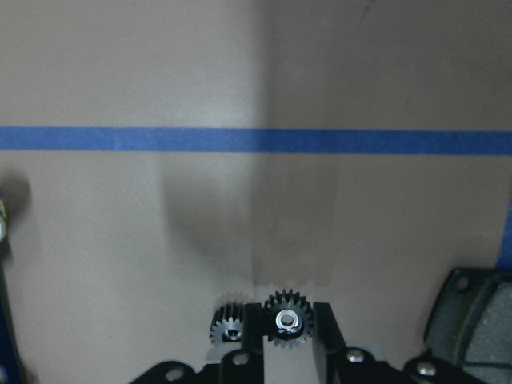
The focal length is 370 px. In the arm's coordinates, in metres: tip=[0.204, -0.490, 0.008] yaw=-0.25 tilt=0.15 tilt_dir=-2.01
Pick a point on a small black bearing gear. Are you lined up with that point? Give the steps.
Small black bearing gear: pixel (286, 318)
Spot straight below the gripper: (286, 326)
Gap right in the image ≈ -0.001 m
Gap up in the image ≈ 0.008 m
Image right, in the arm's axes = (cos(yaw), sin(yaw)) = (cos(-0.25), sin(-0.25)) = (0.969, -0.247)
Image up, in the arm's axes = (-sin(yaw), cos(yaw)) = (0.247, 0.969)
Move = gap right · image right + gap up · image up = -0.001 · (0.969, -0.247) + 0.008 · (0.247, 0.969) = (0.001, 0.008) m
New position = tip + move = (0.204, -0.490) + (0.001, 0.008) = (0.205, -0.482) m
Length of the move = √(0.001² + 0.008²) = 0.008 m
Lined up (within 0.02 m)? 0.008 < 0.02, so yes
